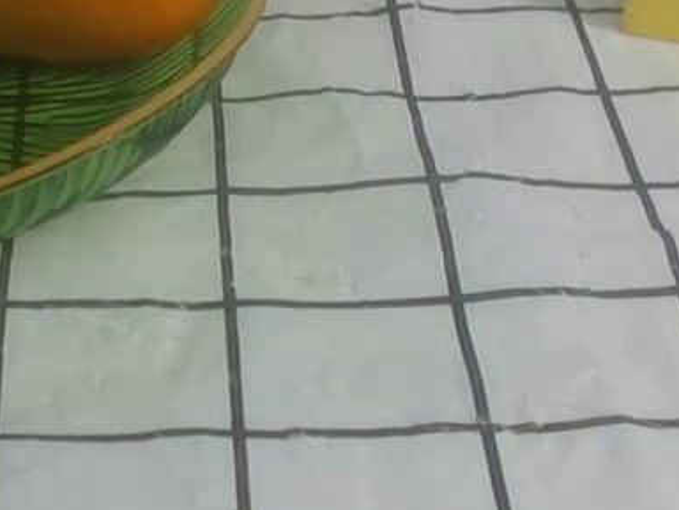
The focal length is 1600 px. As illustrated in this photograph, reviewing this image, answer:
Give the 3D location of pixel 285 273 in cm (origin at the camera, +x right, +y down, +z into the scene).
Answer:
(-1.1, 0.4, 34.2)

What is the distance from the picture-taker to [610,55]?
410 mm

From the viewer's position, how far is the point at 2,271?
0.340 metres

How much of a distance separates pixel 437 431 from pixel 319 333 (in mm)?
35

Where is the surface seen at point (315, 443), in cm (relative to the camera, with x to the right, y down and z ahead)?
(-0.4, 3.6, 30.3)

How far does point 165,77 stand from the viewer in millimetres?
387

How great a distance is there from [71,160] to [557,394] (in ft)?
0.345

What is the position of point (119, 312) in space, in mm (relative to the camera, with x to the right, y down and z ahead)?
(-46, 12, 331)

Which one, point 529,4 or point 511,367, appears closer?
point 511,367

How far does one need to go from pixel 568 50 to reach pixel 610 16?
0.020 m

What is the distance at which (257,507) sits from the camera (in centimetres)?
29.0

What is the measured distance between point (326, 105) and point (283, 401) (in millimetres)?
102

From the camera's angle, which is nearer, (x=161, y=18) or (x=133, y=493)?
(x=133, y=493)

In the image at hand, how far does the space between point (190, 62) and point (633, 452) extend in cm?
14.6

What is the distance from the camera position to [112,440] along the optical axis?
30.2 cm

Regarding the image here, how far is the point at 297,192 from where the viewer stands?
36.5 cm

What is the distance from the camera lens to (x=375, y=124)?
38.6cm

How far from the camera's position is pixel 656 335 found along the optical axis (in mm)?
329

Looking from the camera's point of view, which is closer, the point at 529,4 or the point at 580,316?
the point at 580,316

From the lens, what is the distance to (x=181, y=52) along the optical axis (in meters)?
0.391

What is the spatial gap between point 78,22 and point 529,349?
0.135 metres
